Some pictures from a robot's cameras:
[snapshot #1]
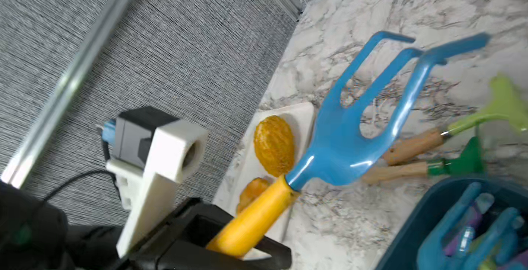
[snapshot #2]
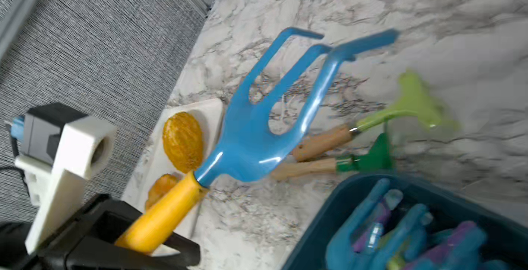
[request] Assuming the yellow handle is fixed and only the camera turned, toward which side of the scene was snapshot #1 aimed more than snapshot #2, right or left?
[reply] Left.
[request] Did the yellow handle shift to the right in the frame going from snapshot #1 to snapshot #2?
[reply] No.
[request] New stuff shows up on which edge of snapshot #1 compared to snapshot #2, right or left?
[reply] Left.
